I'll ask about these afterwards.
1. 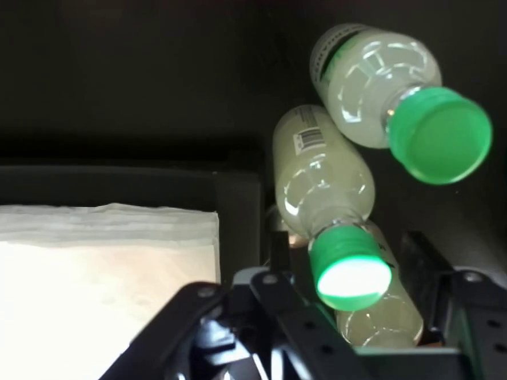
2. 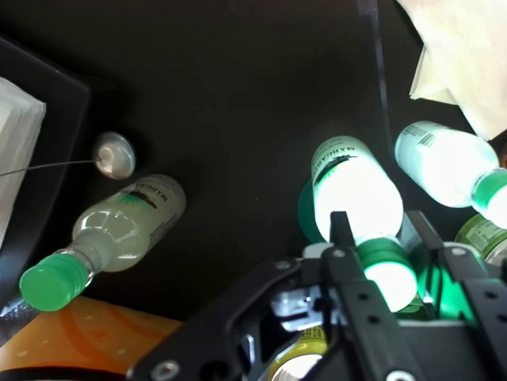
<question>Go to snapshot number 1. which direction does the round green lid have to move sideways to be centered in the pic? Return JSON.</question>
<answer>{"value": "left"}</answer>
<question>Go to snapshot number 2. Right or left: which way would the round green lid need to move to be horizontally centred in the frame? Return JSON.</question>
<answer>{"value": "right"}</answer>
